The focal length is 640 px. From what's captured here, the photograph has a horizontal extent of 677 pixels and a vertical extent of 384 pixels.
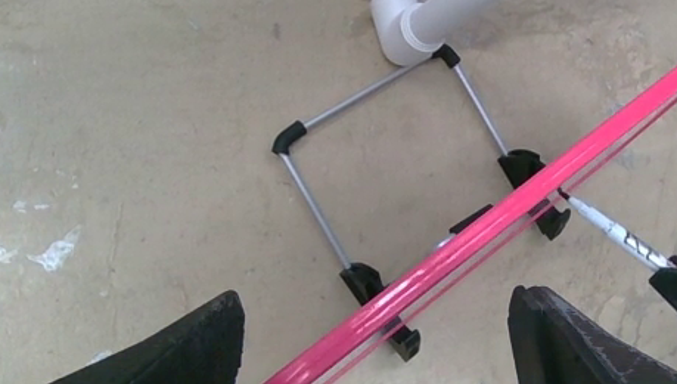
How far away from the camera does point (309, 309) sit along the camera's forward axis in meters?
0.424

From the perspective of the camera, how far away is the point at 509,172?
0.473 m

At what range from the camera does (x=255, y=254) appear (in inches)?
16.42

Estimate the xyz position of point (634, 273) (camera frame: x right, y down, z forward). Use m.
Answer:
(0.250, 0.069, 0.506)

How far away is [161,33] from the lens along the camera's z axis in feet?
1.354

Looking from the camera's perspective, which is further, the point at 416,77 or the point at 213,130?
the point at 416,77

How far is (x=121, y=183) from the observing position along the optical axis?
398 millimetres

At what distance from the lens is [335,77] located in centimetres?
44.3

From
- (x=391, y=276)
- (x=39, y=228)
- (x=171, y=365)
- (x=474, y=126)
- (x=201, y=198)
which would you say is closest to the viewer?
(x=171, y=365)

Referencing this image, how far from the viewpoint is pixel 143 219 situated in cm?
39.9

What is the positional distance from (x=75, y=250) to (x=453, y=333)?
25.2 cm

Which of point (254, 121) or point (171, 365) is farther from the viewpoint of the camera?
point (254, 121)

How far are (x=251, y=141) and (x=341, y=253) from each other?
9.5cm

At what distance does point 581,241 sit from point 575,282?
1.33 inches

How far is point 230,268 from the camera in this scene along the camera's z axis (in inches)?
16.21

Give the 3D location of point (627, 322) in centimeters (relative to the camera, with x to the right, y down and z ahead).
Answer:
(24.0, 10.9, 50.0)

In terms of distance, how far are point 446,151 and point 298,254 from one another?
13.3cm

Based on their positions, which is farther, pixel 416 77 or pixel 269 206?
pixel 416 77

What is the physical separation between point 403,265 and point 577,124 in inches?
7.58

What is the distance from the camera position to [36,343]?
1.237ft

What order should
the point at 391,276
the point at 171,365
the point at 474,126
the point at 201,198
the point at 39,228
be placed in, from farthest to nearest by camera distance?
the point at 474,126
the point at 391,276
the point at 201,198
the point at 39,228
the point at 171,365

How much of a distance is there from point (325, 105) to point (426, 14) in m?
0.095

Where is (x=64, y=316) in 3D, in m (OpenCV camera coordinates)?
(-0.154, 0.071, 0.383)
